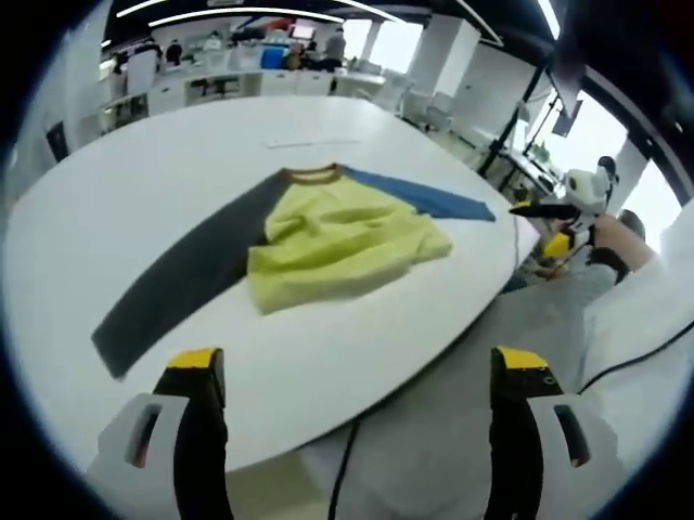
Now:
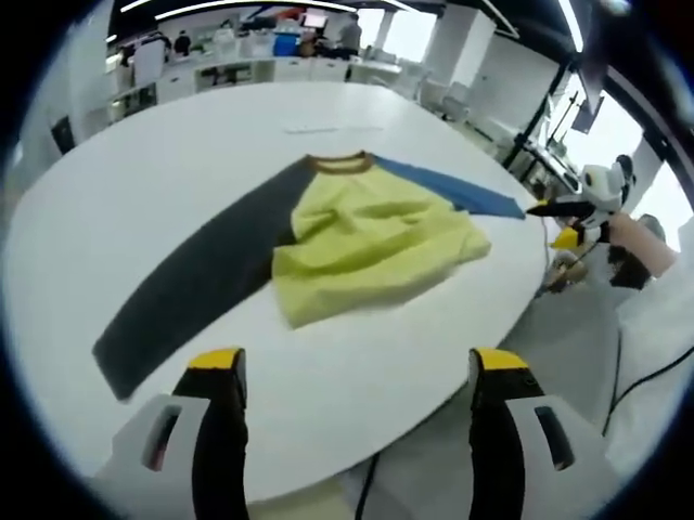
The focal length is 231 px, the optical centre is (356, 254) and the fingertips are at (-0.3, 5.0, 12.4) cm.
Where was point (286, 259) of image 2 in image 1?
[259, 257]
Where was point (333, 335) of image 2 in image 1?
[299, 321]
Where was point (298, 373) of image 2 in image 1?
[267, 352]
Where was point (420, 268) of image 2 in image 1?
[377, 264]
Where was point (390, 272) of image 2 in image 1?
[350, 268]
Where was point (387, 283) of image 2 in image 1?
[346, 276]
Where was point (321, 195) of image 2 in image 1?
[293, 203]
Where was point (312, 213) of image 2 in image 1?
[284, 219]
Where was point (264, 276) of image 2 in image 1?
[240, 272]
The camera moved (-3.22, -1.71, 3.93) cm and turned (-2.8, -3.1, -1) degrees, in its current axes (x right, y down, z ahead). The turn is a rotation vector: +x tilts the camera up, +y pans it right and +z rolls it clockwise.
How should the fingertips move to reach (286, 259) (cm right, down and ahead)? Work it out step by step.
Match in image 1: (259, 257)
Lens distortion: small
Without the rotation = (259, 257) rotated by (2.8, 3.1, 1) degrees = (273, 244)
Shift in y = 244 - 259 = -15 px
Pixels from centre = 244 - 254 = -10 px
Depth = (focal length * move down - pixels from centre * move ahead) / shift = (231 * (-1.71) - (-10) * 3.93) / (-15) = (-395.01 - (-39.3)) / (-15) = -355.71 / (-15) = 23.7 cm
Right of the camera ~ -7.5 cm
Down from the camera ~ 0.6 cm
From the fingertips = (right, down, depth) - fingertips = (-7.5, 0.6, 23.7) - (-0.3, 5.0, 12.4) = (-7.2, -4.4, 11.3) cm
Between the fingers? no
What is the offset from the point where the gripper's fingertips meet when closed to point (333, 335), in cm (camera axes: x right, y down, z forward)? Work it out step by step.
Match in image 1: (299, 321)
Lens distortion: small
Without the rotation = (299, 321) rotated by (2.8, 3.1, 1) degrees = (312, 307)
Shift in y = 307 - 335 = -28 px
Pixels from centre = 307 - 254 = 53 px
Depth = (focal length * move down - pixels from centre * move ahead) / shift = (231 * (-1.71) - 53 * 3.93) / (-28) = (-395.01 - 208.29) / (-28) = -603.3 / (-28) = 21.5 cm
Right of the camera ~ -2.3 cm
Down from the camera ~ 7.9 cm
From the fingertips = (right, down, depth) - fingertips = (-2.3, 7.9, 21.5) - (-0.3, 5.0, 12.4) = (-2.0, 2.9, 9.1) cm
Between the fingers? no
